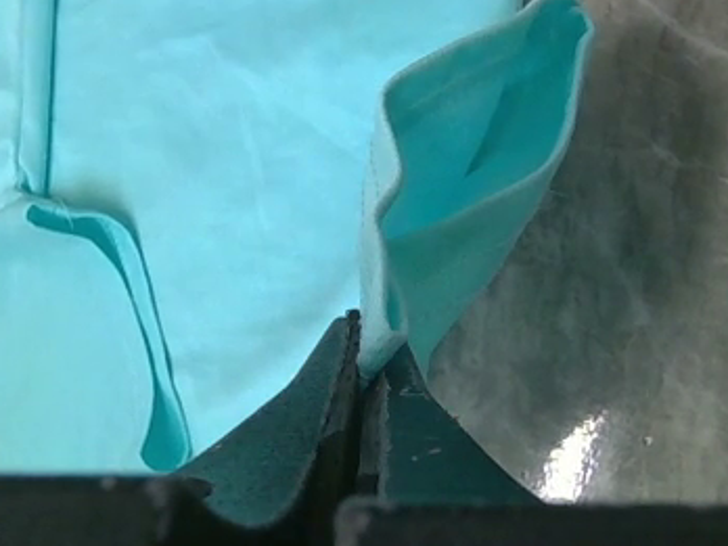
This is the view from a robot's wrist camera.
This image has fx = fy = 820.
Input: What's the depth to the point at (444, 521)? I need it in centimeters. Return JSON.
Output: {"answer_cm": 3.3}
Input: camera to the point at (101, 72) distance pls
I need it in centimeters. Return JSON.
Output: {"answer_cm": 38.0}
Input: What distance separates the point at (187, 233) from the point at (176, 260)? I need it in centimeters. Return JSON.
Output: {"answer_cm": 1.3}
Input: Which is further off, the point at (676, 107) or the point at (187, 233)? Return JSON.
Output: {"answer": "point at (187, 233)"}
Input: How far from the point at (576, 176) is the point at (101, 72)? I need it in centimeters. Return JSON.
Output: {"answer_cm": 22.8}
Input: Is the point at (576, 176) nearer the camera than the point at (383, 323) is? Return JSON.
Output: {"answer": false}
